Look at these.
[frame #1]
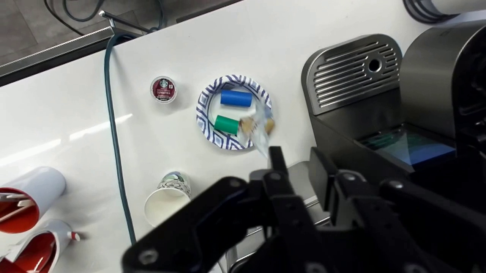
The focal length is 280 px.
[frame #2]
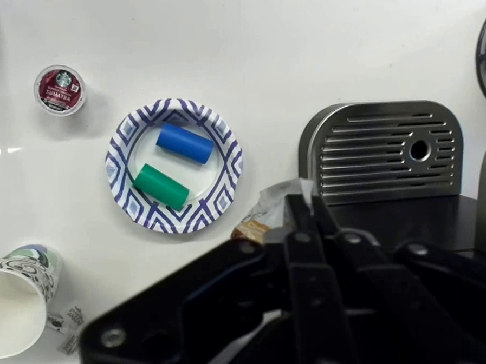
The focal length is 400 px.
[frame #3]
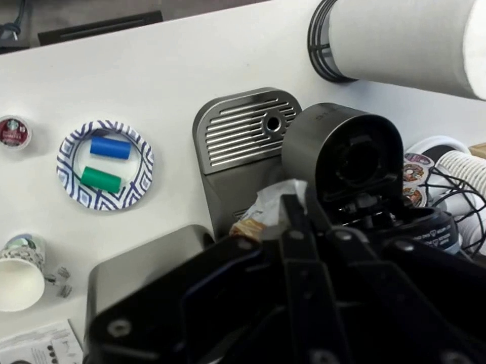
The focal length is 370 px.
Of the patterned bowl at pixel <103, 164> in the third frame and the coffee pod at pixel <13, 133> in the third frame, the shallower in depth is the coffee pod.
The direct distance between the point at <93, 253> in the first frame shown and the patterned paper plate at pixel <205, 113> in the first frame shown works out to 42.8 cm.
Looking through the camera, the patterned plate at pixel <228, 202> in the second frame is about 45.6 cm away.
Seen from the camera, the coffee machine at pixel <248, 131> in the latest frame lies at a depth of 65.5 cm.
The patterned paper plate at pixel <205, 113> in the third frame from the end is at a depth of 55.6 cm.
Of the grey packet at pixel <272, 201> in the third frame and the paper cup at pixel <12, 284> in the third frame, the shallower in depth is the grey packet.
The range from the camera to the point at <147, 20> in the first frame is 131.3 cm.
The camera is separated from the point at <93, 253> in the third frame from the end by 64.4 cm.
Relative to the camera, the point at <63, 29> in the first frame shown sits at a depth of 128.9 cm.
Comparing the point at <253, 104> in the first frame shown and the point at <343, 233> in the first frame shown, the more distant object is the point at <253, 104> in the first frame shown.
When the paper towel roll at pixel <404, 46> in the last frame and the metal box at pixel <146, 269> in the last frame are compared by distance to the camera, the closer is the paper towel roll.
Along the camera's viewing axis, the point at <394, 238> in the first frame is 8.0 cm out.
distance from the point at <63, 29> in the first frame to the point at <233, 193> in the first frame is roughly 153.5 cm
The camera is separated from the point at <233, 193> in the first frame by 11.3 cm.
